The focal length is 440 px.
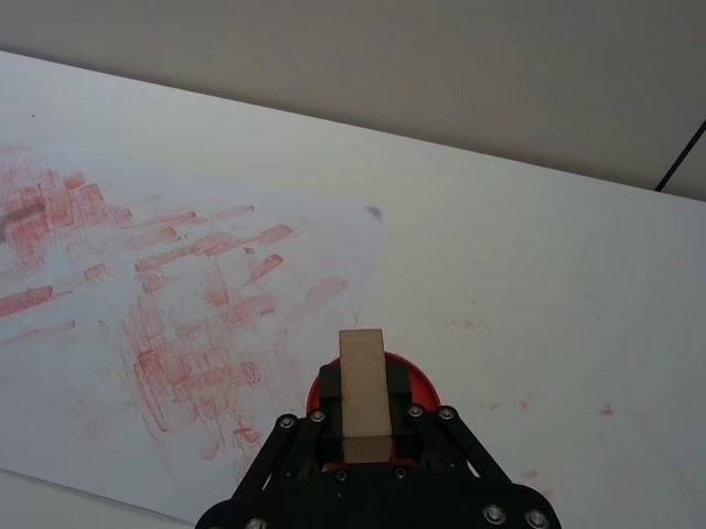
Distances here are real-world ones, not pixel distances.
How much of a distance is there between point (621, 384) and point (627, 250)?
4.64 inches

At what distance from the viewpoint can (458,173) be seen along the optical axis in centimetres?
35.0

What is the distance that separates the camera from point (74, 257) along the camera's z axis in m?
0.252

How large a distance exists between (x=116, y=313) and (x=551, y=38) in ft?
1.147

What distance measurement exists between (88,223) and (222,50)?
0.196m

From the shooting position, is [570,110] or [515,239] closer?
[515,239]

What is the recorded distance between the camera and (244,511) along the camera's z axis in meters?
0.100

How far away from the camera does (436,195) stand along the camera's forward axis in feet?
1.075

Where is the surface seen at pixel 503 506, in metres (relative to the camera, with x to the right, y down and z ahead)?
(0.034, 0.056, 0.099)

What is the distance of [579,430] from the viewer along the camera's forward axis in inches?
8.52

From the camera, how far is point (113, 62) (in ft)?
1.306

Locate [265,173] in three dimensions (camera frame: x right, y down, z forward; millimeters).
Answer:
(-67, -68, 322)

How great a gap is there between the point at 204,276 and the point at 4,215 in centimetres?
13.7

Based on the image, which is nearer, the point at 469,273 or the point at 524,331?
the point at 524,331

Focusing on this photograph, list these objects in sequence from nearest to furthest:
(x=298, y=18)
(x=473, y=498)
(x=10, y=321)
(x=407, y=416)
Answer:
(x=473, y=498) < (x=407, y=416) < (x=10, y=321) < (x=298, y=18)

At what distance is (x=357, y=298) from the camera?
0.838 ft

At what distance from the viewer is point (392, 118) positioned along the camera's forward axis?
1.275 feet

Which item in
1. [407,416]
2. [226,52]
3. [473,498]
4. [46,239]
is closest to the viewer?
[473,498]

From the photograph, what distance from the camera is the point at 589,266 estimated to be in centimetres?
29.6

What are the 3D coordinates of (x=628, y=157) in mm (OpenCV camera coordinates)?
(237, -94, 373)

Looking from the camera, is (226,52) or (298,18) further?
(226,52)

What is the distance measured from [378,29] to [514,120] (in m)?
0.137

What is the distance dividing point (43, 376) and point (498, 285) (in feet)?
0.826
